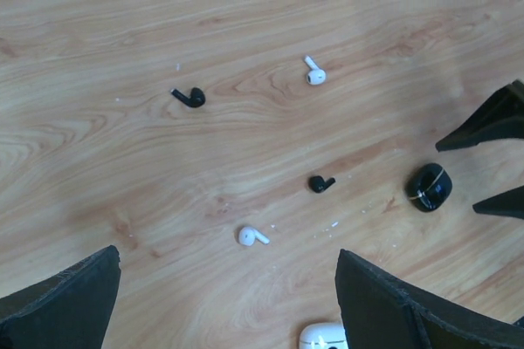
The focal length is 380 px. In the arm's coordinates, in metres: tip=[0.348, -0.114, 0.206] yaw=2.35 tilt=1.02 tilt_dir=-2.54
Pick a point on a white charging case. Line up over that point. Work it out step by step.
White charging case: pixel (324, 348)
Where the gripper would land: (164, 252)
Error right in the image ≈ 0.150 m
Error up in the image ≈ -0.089 m
Image right, in the arm's axes = (cos(yaw), sin(yaw)) = (cos(2.35), sin(2.35)) = (-0.703, 0.711)
Image up, in the arm's axes = (-sin(yaw), cos(yaw)) = (-0.711, -0.703)
Move = error right · image right + error up · image up = 0.150 · (-0.703, 0.711) + (-0.089) · (-0.711, -0.703) = (-0.042, 0.169) m
Target = tip + move = (0.348, -0.114) + (-0.042, 0.169) = (0.306, 0.055) m
Distance to move = √((-0.042)² + 0.169²) = 0.174 m
Already lined up (within 0.02 m)? 0.174 ≥ 0.02, so no
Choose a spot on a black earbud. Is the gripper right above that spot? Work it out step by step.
Black earbud: pixel (196, 100)
Where the gripper would land: (164, 252)
Error right in the image ≈ 0.022 m
Error up in the image ≈ 0.138 m
Image right, in the arm's axes = (cos(yaw), sin(yaw)) = (cos(2.35), sin(2.35)) = (-0.703, 0.711)
Image up, in the arm's axes = (-sin(yaw), cos(yaw)) = (-0.711, -0.703)
Move = error right · image right + error up · image up = 0.022 · (-0.703, 0.711) + 0.138 · (-0.711, -0.703) = (-0.114, -0.081) m
Target = tip + move = (0.348, -0.114) + (-0.114, -0.081) = (0.234, -0.195) m
Distance to move = √((-0.114)² + (-0.081)²) = 0.140 m
Lined up (within 0.02 m)? 0.140 ≥ 0.02, so no
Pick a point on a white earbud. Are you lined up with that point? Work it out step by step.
White earbud: pixel (316, 76)
Where the gripper would land: (164, 252)
Error right in the image ≈ 0.147 m
Error up in the image ≈ 0.180 m
Image right, in the arm's axes = (cos(yaw), sin(yaw)) = (cos(2.35), sin(2.35)) = (-0.703, 0.711)
Image up, in the arm's axes = (-sin(yaw), cos(yaw)) = (-0.711, -0.703)
Move = error right · image right + error up · image up = 0.147 · (-0.703, 0.711) + 0.180 · (-0.711, -0.703) = (-0.231, -0.022) m
Target = tip + move = (0.348, -0.114) + (-0.231, -0.022) = (0.117, -0.136) m
Distance to move = √((-0.231)² + (-0.022)²) = 0.232 m
Lined up (within 0.02 m)? 0.232 ≥ 0.02, so no
